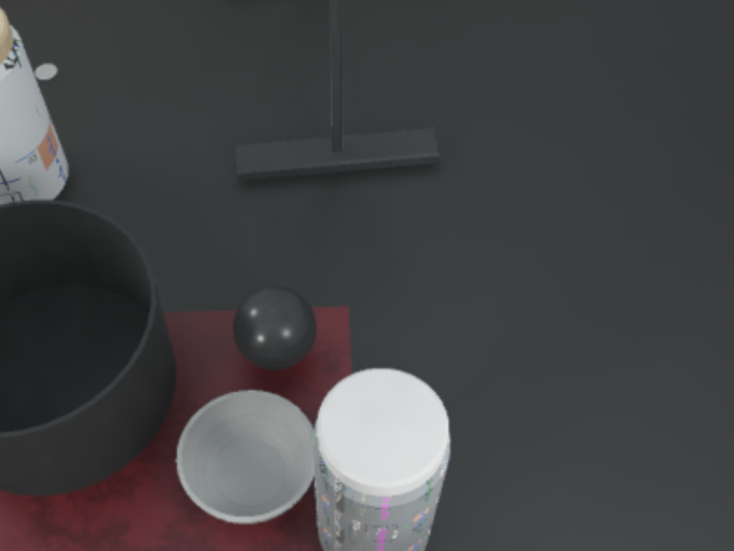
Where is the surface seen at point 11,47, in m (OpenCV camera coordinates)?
(-0.239, -0.153, 0.602)

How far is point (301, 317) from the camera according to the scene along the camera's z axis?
0.584m

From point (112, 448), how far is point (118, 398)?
0.167 ft

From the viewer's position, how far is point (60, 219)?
58.8 cm

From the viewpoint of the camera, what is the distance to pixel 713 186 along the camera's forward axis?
72.1 centimetres

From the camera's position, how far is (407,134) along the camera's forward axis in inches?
28.75

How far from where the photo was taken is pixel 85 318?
632 millimetres

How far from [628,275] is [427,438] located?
303 millimetres

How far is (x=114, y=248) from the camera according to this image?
1.943 feet

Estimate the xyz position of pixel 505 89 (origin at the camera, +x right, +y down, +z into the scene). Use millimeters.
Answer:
(115, -155, 778)

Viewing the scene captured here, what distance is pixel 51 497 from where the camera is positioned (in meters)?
0.559

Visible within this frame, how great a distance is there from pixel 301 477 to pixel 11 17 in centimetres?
53.2

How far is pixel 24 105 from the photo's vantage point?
621 mm
